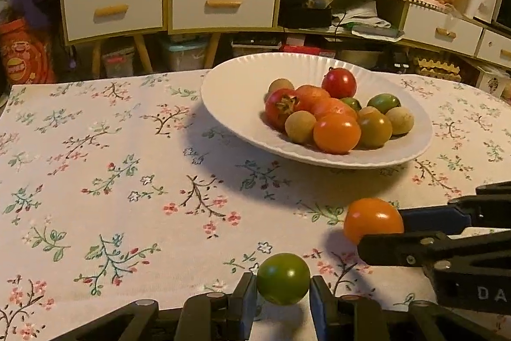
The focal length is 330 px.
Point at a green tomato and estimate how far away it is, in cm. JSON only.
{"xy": [283, 278], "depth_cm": 14.4}
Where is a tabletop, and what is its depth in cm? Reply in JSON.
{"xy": [118, 171], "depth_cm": 23.7}
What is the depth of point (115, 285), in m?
0.170
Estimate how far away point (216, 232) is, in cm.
20.9
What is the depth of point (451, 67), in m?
1.345
